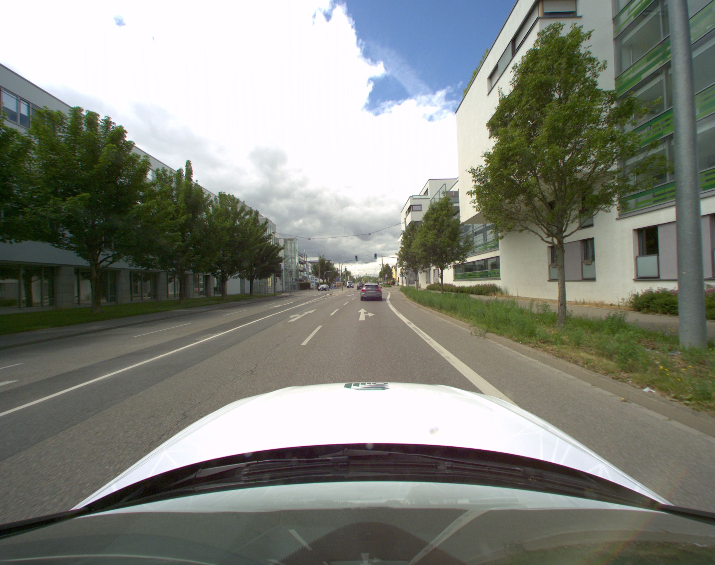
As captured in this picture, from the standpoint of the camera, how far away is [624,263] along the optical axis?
41.2 feet

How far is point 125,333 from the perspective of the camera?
1038 centimetres

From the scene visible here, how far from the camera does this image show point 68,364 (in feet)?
18.7

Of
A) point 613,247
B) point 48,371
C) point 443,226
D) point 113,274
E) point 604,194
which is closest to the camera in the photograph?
point 48,371

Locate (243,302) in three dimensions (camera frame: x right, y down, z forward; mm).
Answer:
(-11615, 2121, 26166)

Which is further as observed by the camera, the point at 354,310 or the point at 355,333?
the point at 354,310

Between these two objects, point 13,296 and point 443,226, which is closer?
point 443,226

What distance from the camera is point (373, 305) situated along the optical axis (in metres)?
17.8

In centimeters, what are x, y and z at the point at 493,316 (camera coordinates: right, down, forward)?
(371, 98, 755)

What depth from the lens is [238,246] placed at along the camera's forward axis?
98.4 feet

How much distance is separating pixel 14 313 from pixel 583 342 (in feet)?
93.1

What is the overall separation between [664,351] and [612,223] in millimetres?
10892

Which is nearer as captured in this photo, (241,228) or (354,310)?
(354,310)

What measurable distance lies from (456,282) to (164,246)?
30.7 m

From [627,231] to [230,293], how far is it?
156 feet

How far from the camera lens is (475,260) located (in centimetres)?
2887

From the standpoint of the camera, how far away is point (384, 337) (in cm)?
744

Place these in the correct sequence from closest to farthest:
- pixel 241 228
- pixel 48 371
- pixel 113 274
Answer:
pixel 48 371 → pixel 113 274 → pixel 241 228

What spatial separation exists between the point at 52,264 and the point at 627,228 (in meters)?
35.2

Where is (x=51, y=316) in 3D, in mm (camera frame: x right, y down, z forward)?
(-16534, 1862, 14249)

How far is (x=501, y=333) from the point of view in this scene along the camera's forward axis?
697 centimetres

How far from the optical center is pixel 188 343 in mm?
7356

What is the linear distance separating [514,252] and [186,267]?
2754cm
